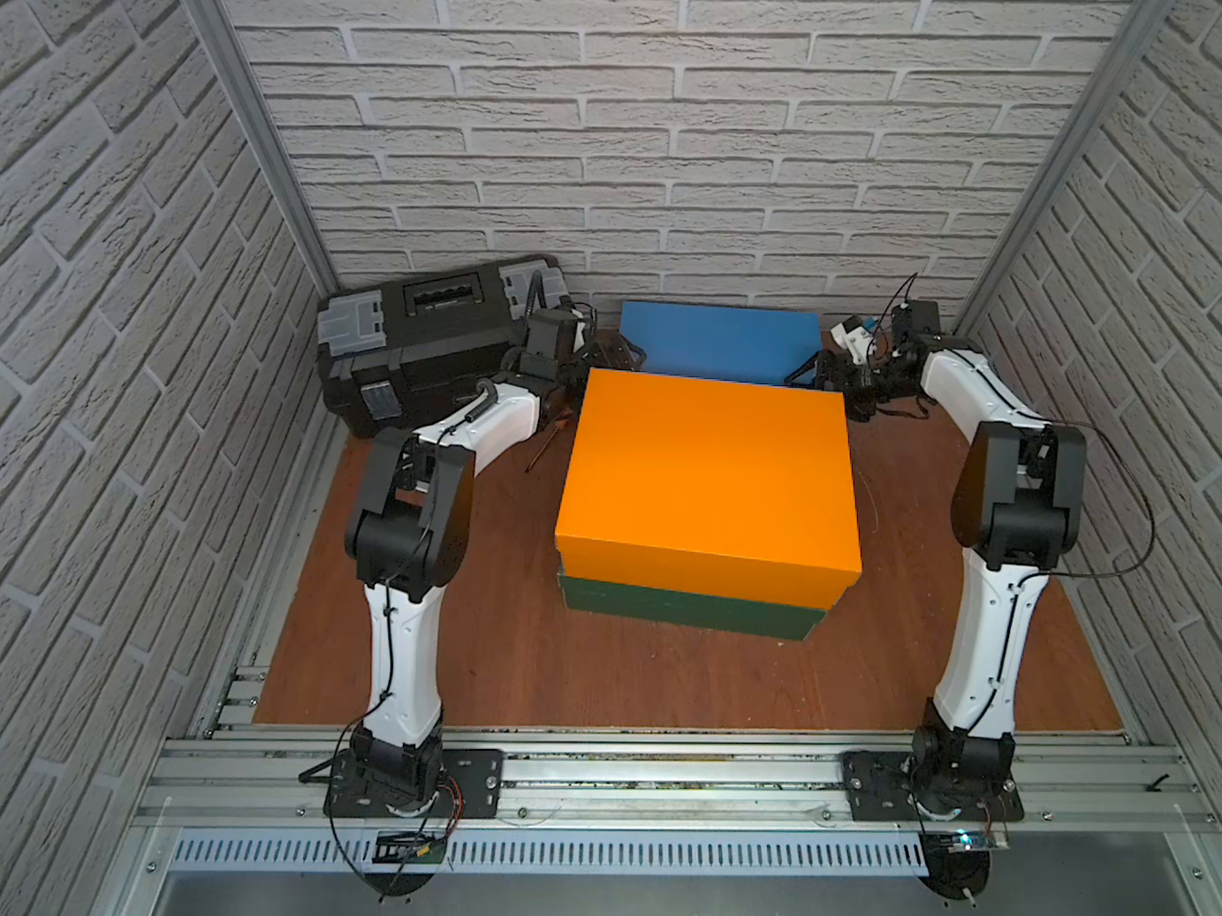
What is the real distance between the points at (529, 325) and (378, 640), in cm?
39.0
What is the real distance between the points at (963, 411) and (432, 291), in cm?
78.6
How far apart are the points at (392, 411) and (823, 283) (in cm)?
79.1
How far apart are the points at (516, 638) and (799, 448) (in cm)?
45.7
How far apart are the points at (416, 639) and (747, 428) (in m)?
0.443
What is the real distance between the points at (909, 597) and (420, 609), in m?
0.682
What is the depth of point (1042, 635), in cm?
87.8
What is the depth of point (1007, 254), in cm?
109.2
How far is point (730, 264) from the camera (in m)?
1.166
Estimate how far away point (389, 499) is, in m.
0.564
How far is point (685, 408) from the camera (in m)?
0.820
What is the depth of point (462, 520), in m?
0.570
